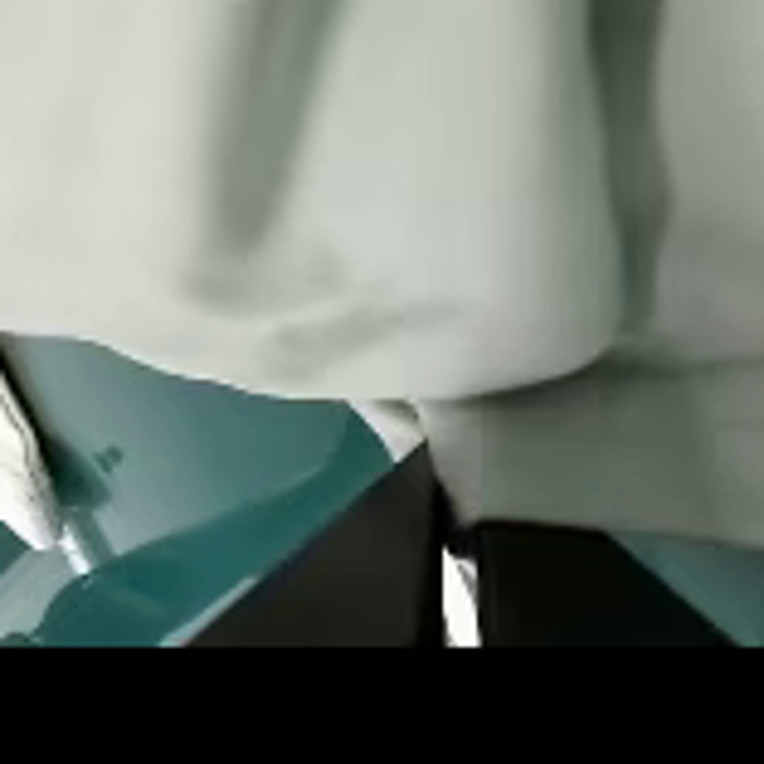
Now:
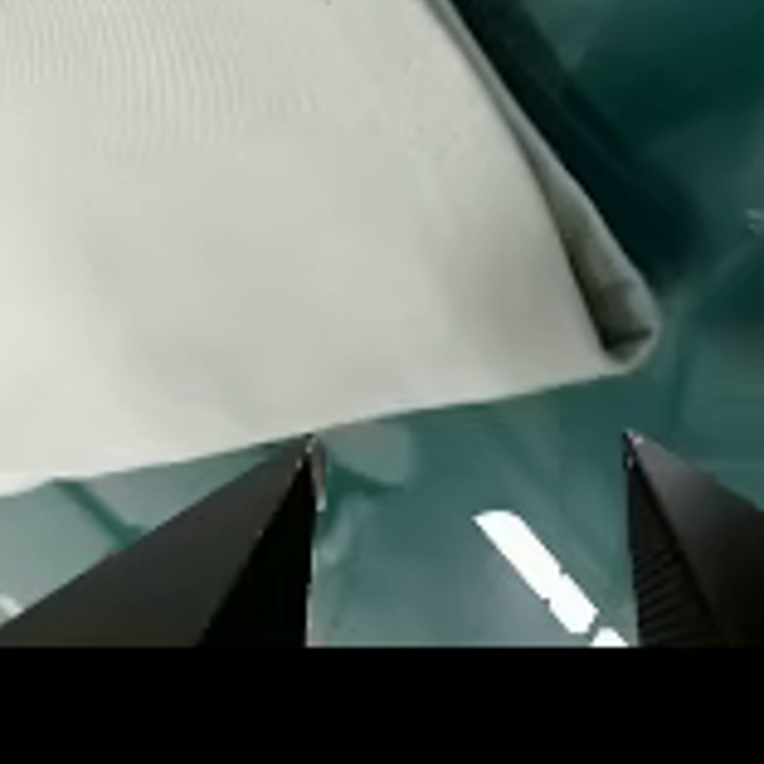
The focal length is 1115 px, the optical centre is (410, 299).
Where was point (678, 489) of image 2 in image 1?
on the gripper
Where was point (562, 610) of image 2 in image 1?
out of view
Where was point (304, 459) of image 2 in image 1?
on the gripper
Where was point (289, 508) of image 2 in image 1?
on the gripper
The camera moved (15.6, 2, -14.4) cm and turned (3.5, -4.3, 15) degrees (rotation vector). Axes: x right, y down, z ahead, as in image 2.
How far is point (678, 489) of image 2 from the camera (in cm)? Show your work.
Match in image 1: it moves with the camera, so can't triangulate
Depth ≈ 14.0 cm
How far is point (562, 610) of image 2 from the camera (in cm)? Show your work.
Match in image 1: out of view, so can't triangulate
Depth ≈ 23.9 cm
